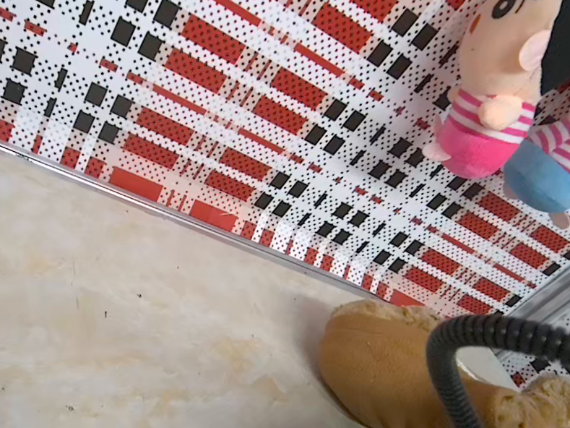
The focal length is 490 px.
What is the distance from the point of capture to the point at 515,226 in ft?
2.724

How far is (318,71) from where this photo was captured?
1.922 feet

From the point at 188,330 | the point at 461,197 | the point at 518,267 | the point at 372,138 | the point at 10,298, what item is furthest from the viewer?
the point at 518,267

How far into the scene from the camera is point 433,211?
0.773 meters

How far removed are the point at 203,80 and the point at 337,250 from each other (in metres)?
0.331

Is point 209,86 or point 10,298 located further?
point 209,86

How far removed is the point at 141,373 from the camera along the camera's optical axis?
35.1cm

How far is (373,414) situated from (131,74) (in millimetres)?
399

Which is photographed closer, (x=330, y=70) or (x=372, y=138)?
(x=330, y=70)

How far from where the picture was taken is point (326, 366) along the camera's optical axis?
19.26 inches

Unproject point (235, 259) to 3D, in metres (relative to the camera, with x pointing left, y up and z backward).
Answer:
(0.060, -0.051, -0.580)

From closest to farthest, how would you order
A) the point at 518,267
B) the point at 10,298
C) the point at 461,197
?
the point at 10,298
the point at 461,197
the point at 518,267

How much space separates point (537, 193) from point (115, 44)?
0.495 m

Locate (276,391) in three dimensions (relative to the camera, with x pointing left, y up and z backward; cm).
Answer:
(0.9, -15.2, -44.5)

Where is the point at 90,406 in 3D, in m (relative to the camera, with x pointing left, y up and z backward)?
(0.129, -0.122, -0.299)

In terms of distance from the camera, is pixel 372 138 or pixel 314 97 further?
pixel 372 138

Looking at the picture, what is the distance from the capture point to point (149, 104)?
0.539m

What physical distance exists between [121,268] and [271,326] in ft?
0.576

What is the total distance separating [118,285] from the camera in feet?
1.347

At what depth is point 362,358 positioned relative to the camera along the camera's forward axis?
47.5cm

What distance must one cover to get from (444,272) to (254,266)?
0.373 meters

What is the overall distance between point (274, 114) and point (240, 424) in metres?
0.342

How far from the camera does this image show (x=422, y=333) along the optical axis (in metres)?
0.487
